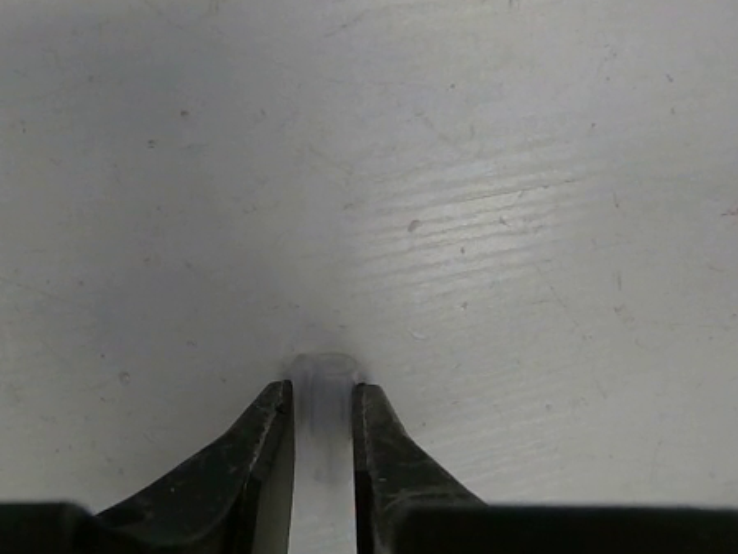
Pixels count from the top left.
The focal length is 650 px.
I'd like the distance from the camera to the spot at <7, 69>. (in millimeters) Number only.
119
How far from the camera would you say the spot at <702, 45> is in millimeters? Number only.
135
Who's farther from the camera here, the spot at <533, 436> or the spot at <240, 234>?
spot at <533, 436>
